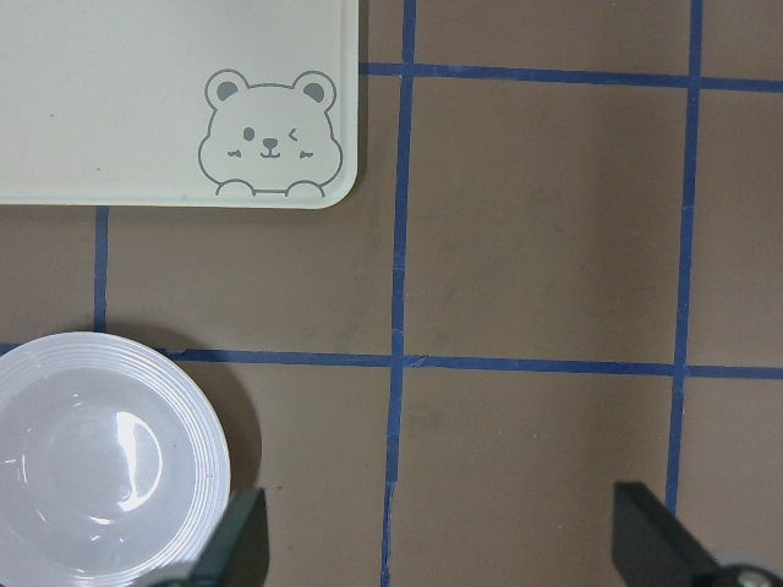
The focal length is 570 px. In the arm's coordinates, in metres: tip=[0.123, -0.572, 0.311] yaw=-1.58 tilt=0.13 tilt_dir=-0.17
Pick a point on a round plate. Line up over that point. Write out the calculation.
Round plate: at (115, 471)
Where the gripper would land: (402, 370)
Offset right in the image ≈ -0.239 m
Offset up in the image ≈ -0.078 m
Image right, in the arm's axes = (cos(yaw), sin(yaw)) = (cos(-1.58), sin(-1.58)) = (-0.009, -1.000)
Image up, in the arm's axes = (-sin(yaw), cos(yaw)) = (1.000, -0.009)
Move = offset right × image right + offset up × image up = -0.239 × (-0.009, -1.000) + (-0.078) × (1.000, -0.009) = (-0.076, 0.240) m
New position = tip + move = (0.123, -0.572) + (-0.076, 0.240) = (0.047, -0.332) m
Length of the move = √((-0.076)² + 0.240²) = 0.252 m
Lined up before moving (within 0.02 m)? 0.252 ≥ 0.02, so no
